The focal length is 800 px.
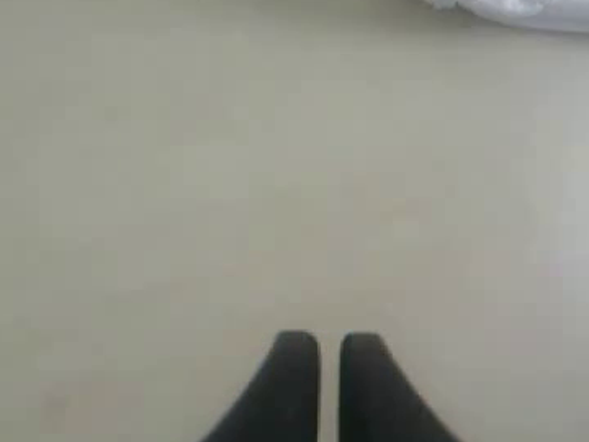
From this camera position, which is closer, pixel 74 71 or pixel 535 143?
pixel 74 71

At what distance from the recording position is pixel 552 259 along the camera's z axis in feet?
1.413

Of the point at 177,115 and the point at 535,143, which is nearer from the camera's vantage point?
the point at 177,115

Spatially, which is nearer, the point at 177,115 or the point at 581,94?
the point at 177,115

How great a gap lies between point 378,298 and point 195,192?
3.86 inches

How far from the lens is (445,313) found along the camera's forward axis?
38.8 centimetres

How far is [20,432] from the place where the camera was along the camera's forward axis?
0.963 feet

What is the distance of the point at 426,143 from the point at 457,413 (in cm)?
14.0

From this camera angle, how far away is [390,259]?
1.265 feet

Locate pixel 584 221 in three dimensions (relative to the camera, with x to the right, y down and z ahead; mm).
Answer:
(166, 0, 452)

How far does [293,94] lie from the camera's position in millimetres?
396

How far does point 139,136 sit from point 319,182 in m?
0.086

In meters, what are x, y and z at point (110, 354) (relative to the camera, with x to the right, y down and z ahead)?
(-0.070, 0.051, 0.316)

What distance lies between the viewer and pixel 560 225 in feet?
1.454

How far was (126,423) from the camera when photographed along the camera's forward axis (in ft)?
1.015

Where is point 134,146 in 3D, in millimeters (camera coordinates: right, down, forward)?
(-68, -32, 352)

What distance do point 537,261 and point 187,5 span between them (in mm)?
223

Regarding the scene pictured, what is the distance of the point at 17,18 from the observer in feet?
1.154

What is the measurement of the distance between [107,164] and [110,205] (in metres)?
0.018

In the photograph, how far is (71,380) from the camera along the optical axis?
1.005ft

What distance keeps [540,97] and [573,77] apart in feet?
0.119
